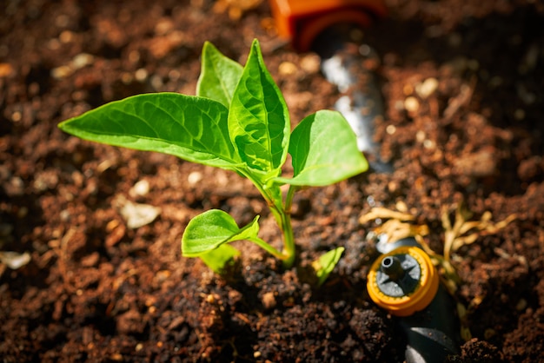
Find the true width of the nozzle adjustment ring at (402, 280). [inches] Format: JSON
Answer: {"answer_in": 0.9}
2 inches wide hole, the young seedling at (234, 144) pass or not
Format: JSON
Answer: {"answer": false}
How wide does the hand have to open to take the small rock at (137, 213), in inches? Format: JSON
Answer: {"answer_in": 0.4}
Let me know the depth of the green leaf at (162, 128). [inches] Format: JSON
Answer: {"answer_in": 8.4}
